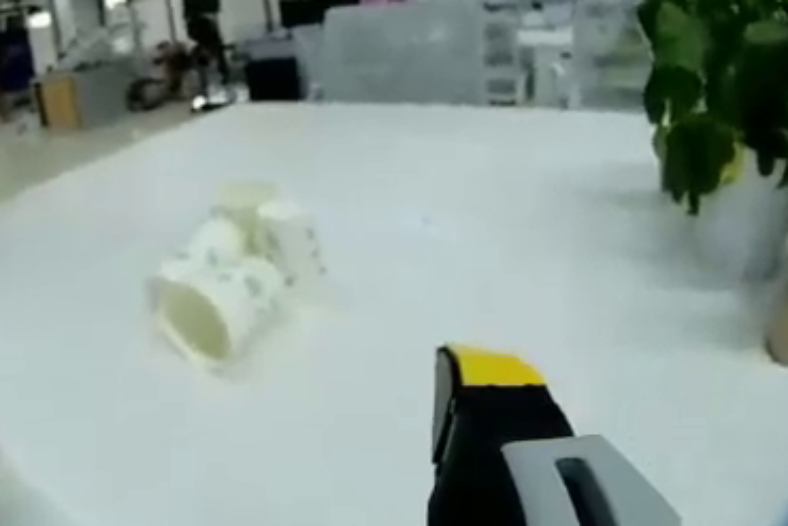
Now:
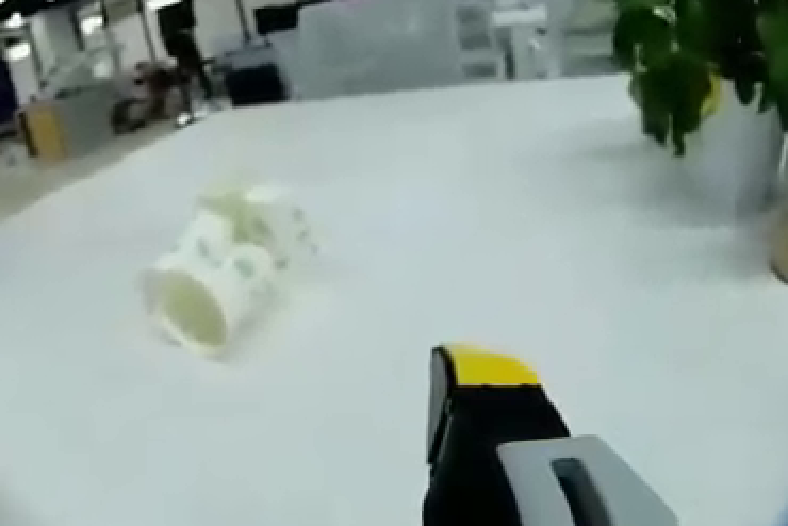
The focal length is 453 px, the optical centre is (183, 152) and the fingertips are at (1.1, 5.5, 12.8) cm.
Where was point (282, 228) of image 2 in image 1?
[292, 246]
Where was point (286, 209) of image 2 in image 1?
[298, 228]
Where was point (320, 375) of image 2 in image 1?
[319, 402]
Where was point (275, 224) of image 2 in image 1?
[286, 241]
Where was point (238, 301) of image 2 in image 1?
[243, 318]
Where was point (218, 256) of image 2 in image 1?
[227, 268]
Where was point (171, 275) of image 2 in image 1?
[177, 286]
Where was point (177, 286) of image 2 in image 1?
[183, 296]
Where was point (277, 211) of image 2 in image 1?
[290, 229]
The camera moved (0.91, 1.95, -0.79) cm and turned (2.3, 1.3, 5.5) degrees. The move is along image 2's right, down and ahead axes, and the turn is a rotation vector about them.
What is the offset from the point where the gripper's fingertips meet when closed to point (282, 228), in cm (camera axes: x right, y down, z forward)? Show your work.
Match in image 1: (292, 246)
Lens distortion: small
Without the rotation = (292, 246) rotated by (-2.3, -1.3, -5.5) degrees = (291, 254)
Shift in y = 254 - 228 = 26 px
Pixels from centre = 254 - 152 = 102 px
Depth = (focal length * move down - pixels from centre * move ahead) / shift = (453 * 1.95 - 102 * (-0.79)) / 26 = (883.35 - (-80.58)) / 26 = 963.93 / 26 = 37.1 cm
Right of the camera ~ 8.3 cm
Down from the camera ~ 6.5 cm
Offset = (right, down, depth) - fingertips = (8.3, 6.5, 37.1) - (1.1, 5.5, 12.8) = (7.2, 1.0, 24.3) cm
Is that point where the fingertips would close? no
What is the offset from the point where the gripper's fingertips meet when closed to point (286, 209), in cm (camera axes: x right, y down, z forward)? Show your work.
Match in image 1: (298, 228)
Lens distortion: small
Without the rotation = (298, 228) rotated by (-2.3, -1.3, -5.5) degrees = (296, 235)
Shift in y = 235 - 209 = 26 px
Pixels from centre = 235 - 152 = 83 px
Depth = (focal length * move down - pixels from centre * move ahead) / shift = (453 * 1.95 - 83 * (-0.79)) / 26 = (883.35 - (-65.57)) / 26 = 948.92 / 26 = 36.5 cm
Right of the camera ~ 8.5 cm
Down from the camera ~ 4.8 cm
Offset = (right, down, depth) - fingertips = (8.5, 4.8, 36.5) - (1.1, 5.5, 12.8) = (7.4, -0.7, 23.7) cm
Is that point where the fingertips would close? no
